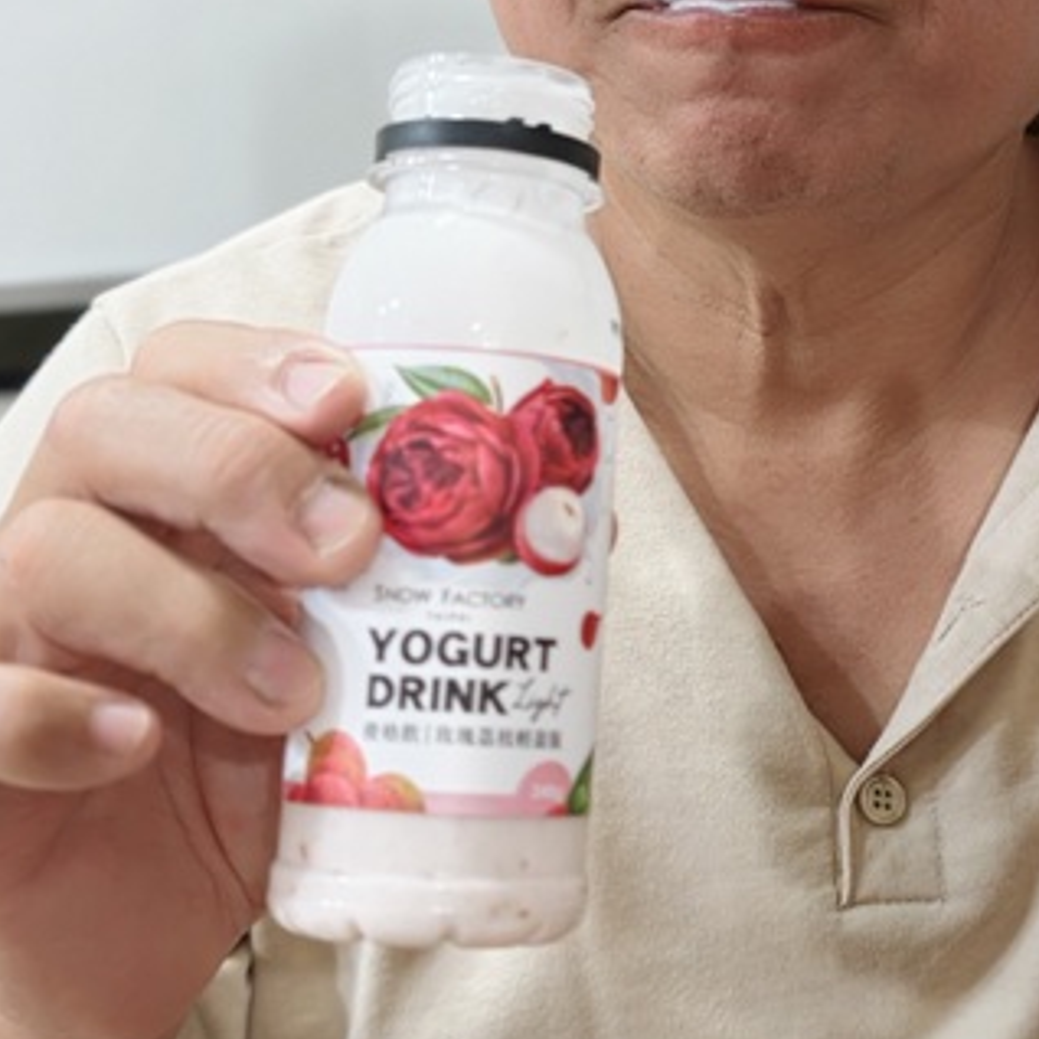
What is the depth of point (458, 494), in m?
0.396
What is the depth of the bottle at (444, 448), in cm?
42.4
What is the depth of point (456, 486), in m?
0.396
